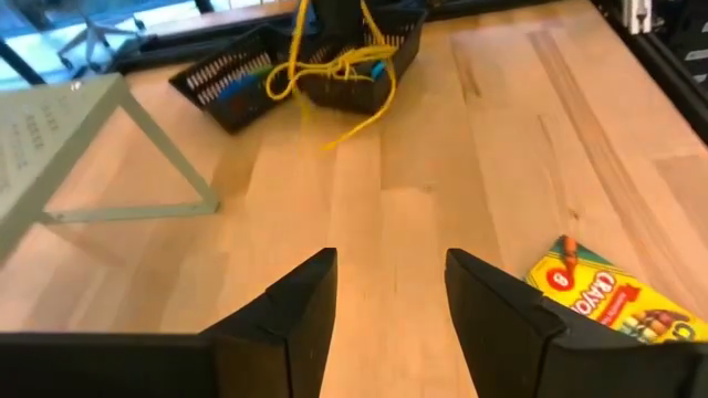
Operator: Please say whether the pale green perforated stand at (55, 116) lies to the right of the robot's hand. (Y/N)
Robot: N
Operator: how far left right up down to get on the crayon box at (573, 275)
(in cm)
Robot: right 14.1 cm / down 7.8 cm
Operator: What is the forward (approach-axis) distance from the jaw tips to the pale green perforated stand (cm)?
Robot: 14.1 cm
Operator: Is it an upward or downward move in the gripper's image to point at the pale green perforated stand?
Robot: up
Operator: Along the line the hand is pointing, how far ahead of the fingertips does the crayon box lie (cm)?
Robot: 12.1 cm
